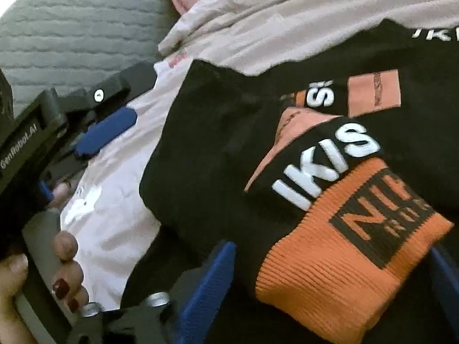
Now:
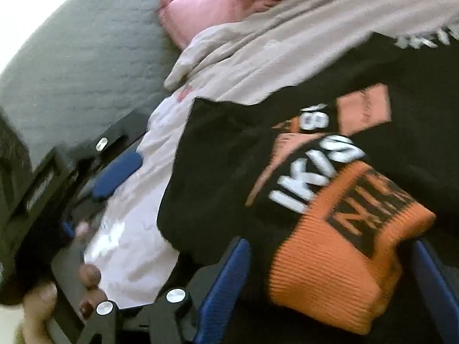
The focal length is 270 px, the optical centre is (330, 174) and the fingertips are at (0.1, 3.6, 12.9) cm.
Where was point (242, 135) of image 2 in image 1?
[241, 102]
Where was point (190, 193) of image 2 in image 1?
[178, 162]
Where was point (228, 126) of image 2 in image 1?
[227, 91]
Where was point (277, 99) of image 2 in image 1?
[279, 72]
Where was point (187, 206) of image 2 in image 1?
[173, 176]
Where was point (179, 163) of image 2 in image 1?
[169, 128]
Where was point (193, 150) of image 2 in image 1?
[186, 115]
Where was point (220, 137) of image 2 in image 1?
[216, 103]
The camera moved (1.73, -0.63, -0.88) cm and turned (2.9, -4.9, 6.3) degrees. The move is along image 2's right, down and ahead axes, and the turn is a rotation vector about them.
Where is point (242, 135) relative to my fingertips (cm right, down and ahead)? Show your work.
Same point in image 1: (241, 102)
Lens distortion: too large to triangulate
Depth ≈ 24.1 cm
Right of the camera ≈ -8.2 cm
Down from the camera ≈ -3.7 cm
From the fingertips = (right, down, depth) - fingertips = (-8.2, -3.7, 24.1) - (0.1, 3.6, 12.9) = (-8.3, -7.3, 11.2) cm
Would the fingertips close on that exact spot? no
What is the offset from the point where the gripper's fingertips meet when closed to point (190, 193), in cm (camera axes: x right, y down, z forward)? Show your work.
Same point in image 1: (178, 162)
Lens distortion: too large to triangulate
Depth ≈ 21.3 cm
Right of the camera ≈ -12.2 cm
Down from the camera ≈ 1.7 cm
From the fingertips = (right, down, depth) - fingertips = (-12.2, 1.7, 21.3) - (0.1, 3.6, 12.9) = (-12.3, -1.9, 8.4) cm
Would the fingertips close on that exact spot? no
